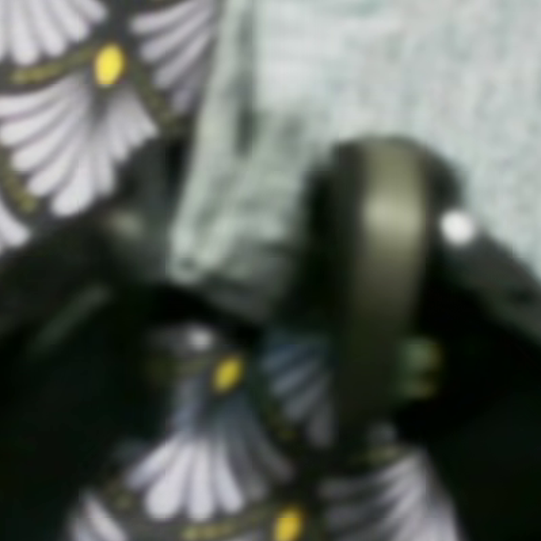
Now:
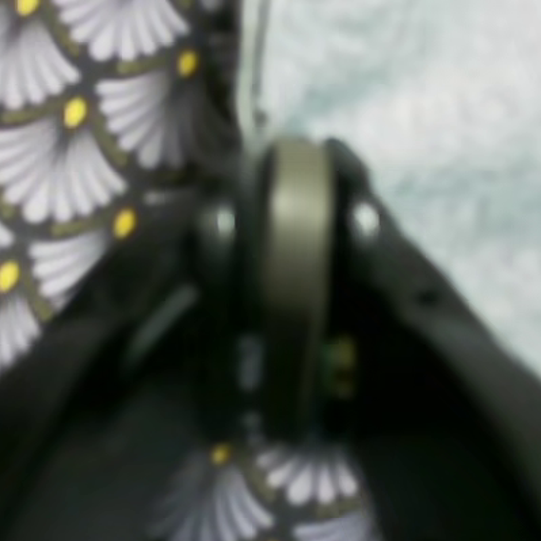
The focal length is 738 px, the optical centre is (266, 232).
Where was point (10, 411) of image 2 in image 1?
on the gripper
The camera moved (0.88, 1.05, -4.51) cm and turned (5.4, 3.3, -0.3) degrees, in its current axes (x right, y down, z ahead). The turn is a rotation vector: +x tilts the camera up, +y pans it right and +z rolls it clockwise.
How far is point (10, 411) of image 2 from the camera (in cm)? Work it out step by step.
In image 1: it moves with the camera, so can't triangulate
Depth by eye ≈ 6.8 cm
